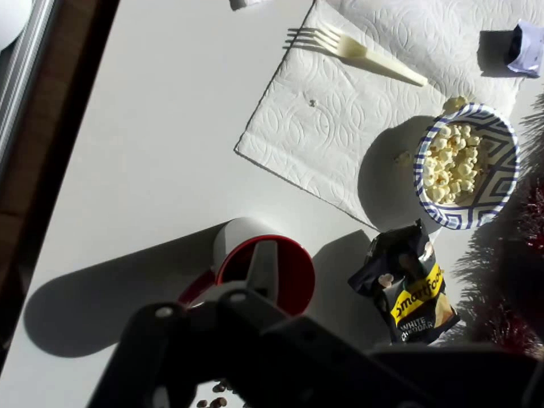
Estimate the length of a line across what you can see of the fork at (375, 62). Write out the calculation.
Actual size ≈ 14.3 cm
Opposite edges: (313, 29), (420, 86)
Size in the image = √((420 - 313)² + (86 - 29)²) = 121 px
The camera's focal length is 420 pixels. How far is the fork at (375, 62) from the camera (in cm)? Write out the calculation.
Depth = focal length × actual size / size in the image = 420 × 14.3 / 121 = 49.6 cm
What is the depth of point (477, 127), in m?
0.505
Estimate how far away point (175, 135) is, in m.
0.417
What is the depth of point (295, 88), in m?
0.443
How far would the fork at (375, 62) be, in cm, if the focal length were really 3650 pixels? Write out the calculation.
Depth = focal length × actual size / size in the image = 3650 × 14.3 / 121 = 431.4 cm
